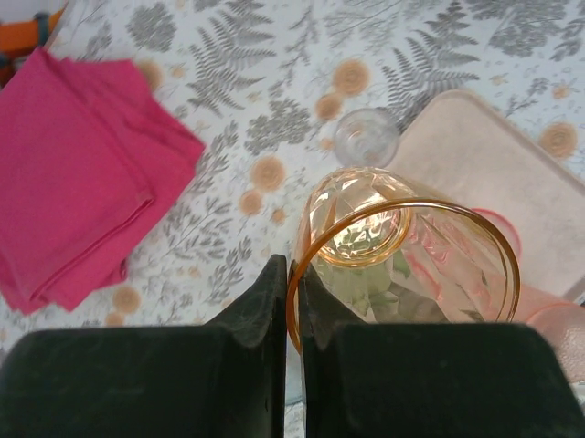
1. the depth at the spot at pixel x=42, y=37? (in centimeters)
44.7 cm
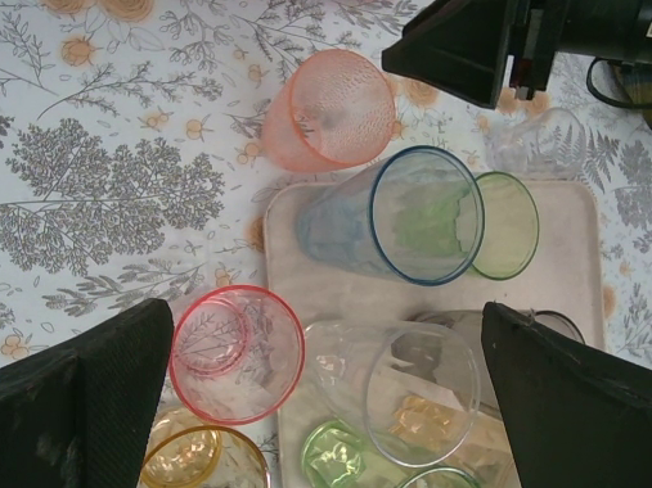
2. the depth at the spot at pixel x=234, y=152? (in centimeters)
39.4 cm
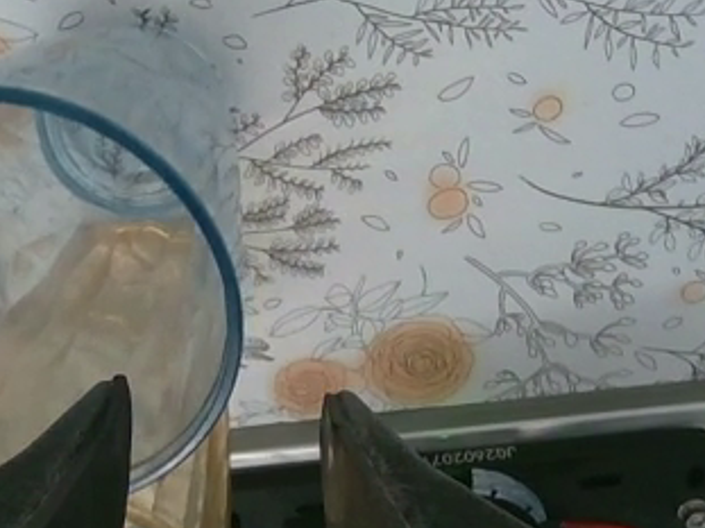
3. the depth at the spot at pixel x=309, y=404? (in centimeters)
34.2 cm
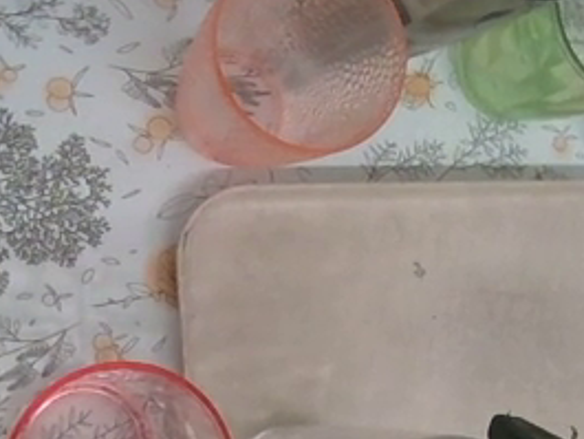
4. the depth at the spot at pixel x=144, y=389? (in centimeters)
37.4 cm
